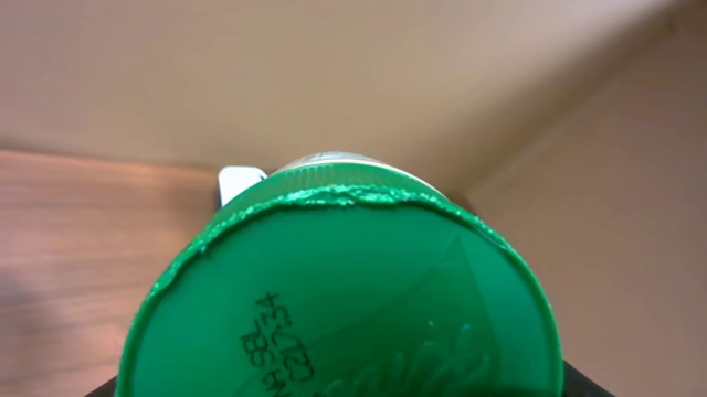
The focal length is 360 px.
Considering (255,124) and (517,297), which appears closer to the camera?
(517,297)

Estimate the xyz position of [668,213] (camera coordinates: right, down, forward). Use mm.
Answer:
(641, 29, 726)

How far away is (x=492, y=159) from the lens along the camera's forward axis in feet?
3.164

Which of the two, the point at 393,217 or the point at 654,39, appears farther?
the point at 654,39

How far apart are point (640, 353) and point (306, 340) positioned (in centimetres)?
98.0

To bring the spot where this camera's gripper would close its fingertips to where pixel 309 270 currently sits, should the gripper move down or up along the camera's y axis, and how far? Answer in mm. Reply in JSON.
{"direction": "up", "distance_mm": 21}

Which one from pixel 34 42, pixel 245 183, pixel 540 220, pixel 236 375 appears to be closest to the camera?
pixel 236 375

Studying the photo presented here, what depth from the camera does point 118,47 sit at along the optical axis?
0.455 m

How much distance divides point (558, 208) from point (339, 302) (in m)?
0.963

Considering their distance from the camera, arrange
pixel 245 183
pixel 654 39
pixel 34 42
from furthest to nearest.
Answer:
pixel 654 39
pixel 245 183
pixel 34 42

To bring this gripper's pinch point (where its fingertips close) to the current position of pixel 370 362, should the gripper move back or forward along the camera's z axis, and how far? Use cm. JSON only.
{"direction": "back", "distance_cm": 3.2}

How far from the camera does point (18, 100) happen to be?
1.570 feet

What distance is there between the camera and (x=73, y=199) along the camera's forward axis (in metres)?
0.541

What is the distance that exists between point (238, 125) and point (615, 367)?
945mm

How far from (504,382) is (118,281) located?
22.80 inches

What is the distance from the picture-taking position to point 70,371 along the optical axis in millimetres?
425

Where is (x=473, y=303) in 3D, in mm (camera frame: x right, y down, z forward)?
(21, 18, 63)

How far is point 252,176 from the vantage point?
24.78 inches

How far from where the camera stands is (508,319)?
0.206 feet

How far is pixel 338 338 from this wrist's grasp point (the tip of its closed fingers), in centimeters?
3.4

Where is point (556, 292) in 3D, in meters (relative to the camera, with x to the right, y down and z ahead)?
(0.499, 0.233, 0.886)

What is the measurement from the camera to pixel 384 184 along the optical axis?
0.214 ft

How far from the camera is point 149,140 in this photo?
1.958 ft

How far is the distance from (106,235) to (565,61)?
0.877 meters

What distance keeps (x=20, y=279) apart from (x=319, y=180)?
0.581 m

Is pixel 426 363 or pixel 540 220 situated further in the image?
pixel 540 220

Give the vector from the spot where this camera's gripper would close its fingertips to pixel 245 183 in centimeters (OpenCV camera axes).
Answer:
(-18.7, -6.1, 52.0)
